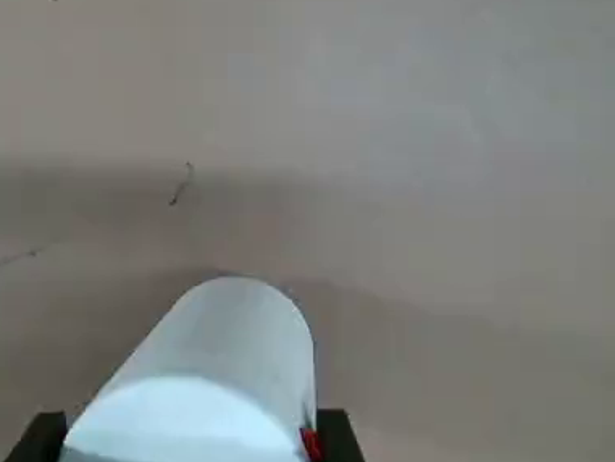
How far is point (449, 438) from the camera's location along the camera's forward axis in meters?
0.284

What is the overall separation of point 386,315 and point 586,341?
85 millimetres

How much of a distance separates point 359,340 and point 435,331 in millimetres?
32

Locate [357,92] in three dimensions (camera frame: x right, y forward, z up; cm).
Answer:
(2.0, 26.1, 5.7)

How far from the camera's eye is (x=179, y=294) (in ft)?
0.881

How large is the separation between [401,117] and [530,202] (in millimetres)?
64

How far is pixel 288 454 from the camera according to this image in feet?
0.398

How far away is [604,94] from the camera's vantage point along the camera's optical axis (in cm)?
26.7

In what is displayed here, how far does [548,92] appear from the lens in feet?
0.872

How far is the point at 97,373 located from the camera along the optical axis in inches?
10.71

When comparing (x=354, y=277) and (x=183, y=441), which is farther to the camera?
(x=354, y=277)

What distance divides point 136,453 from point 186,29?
0.185 metres

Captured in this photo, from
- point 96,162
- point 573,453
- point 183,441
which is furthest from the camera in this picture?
point 573,453

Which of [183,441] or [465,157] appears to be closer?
[183,441]

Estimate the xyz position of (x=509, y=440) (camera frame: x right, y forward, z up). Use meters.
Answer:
(0.086, 0.286, -0.091)

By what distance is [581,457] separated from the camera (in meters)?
0.289

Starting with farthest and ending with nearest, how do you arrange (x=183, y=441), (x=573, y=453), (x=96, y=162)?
(x=573, y=453) > (x=96, y=162) > (x=183, y=441)

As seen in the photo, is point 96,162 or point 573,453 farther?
point 573,453

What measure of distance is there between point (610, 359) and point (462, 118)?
12.1 centimetres

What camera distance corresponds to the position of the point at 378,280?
27.3 centimetres

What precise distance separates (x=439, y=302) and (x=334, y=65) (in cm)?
11.0

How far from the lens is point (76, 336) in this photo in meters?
0.269

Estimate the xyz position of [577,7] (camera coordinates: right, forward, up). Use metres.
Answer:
(0.107, 0.262, 0.090)
